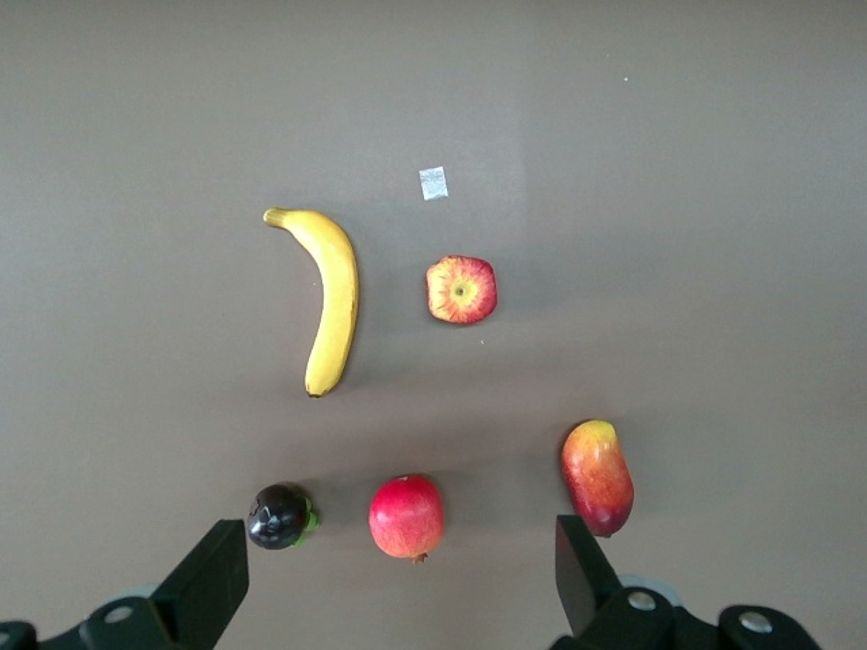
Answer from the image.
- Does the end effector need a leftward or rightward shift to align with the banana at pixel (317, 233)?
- left
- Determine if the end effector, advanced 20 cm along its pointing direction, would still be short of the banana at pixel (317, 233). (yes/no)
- yes
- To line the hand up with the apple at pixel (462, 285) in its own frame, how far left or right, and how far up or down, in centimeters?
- 3.2 cm to the right / 7.6 cm up
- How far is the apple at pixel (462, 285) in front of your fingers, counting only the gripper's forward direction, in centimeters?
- 32.2 cm
